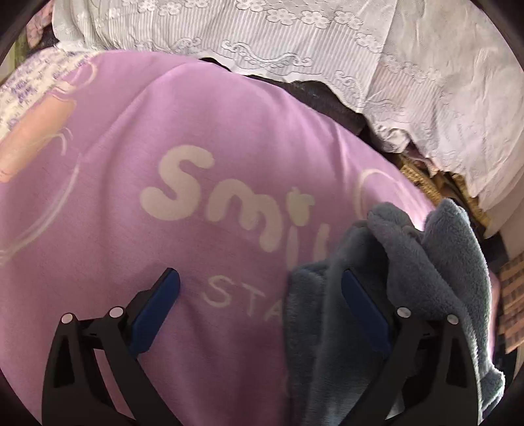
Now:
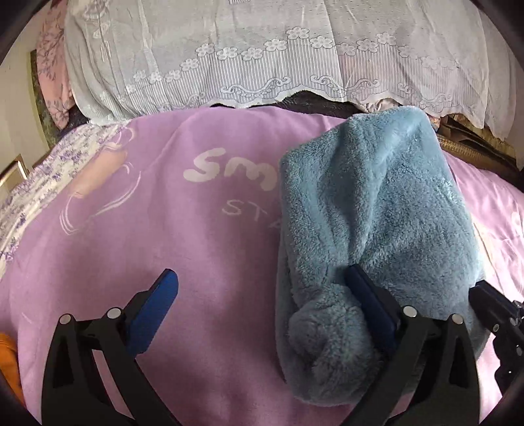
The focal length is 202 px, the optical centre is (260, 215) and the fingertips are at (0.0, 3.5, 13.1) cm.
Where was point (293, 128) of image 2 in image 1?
[303, 132]
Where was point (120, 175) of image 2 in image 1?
[50, 154]
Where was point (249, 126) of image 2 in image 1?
[249, 112]
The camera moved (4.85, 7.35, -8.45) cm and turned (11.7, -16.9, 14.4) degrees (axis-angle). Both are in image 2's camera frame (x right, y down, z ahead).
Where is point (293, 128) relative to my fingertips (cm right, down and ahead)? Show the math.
Match in image 1: (303, 132)
Lens distortion: small
Without the rotation = (303, 132) rotated by (-11.7, 16.9, -14.4) degrees = (347, 156)
Parallax in x = 347 − 293 = 54 px
Pixels from centre = 347 − 260 = 87 px
Depth = (focal length × move right − pixels from centre × move ahead) ÷ parallax = (202 × 4.85 − 87 × (-8.45)) ÷ 54 = (979.7 − (-735.15)) ÷ 54 = 1714.85 ÷ 54 = 31.8 cm
Right of the camera ≈ 5.7 cm
Down from the camera ≈ -14.8 cm
From the fingertips = (right, down, depth) − fingertips = (5.7, -14.8, 31.8) − (0.0, 3.5, 13.1) = (5.7, -18.3, 18.7) cm
Between the fingers? no
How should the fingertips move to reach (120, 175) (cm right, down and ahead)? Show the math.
Match in image 1: (50, 154)
Lens distortion: too large to triangulate
Estimated depth ≈ 24.5 cm
Right of the camera ≈ -21.0 cm
Down from the camera ≈ -6.0 cm
From the fingertips = (right, down, depth) − fingertips = (-21.0, -6.0, 24.5) − (0.0, 3.5, 13.1) = (-21.0, -9.5, 11.4) cm
Between the fingers? no
